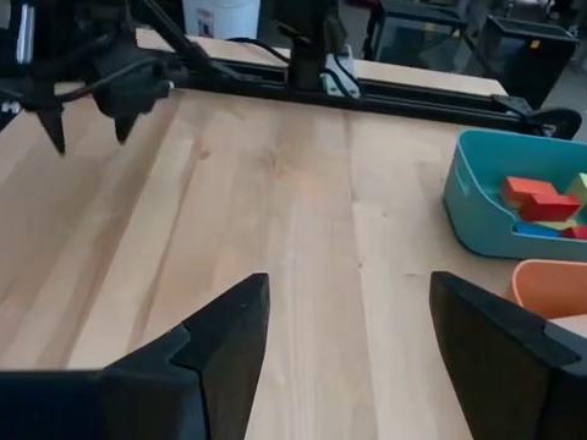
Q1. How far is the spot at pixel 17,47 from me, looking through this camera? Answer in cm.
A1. It's about 32.1 centimeters away.

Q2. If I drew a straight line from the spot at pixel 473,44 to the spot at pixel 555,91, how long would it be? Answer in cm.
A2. Roughly 106.2 centimeters.

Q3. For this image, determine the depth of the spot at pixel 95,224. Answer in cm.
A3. It's roughly 39.5 centimeters from the lens.

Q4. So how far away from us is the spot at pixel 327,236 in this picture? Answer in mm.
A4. The camera is 421 millimeters from the spot at pixel 327,236.

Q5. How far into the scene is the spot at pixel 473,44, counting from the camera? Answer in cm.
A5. It's roughly 230.5 centimeters from the lens.

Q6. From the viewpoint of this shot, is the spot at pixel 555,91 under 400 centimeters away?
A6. Yes

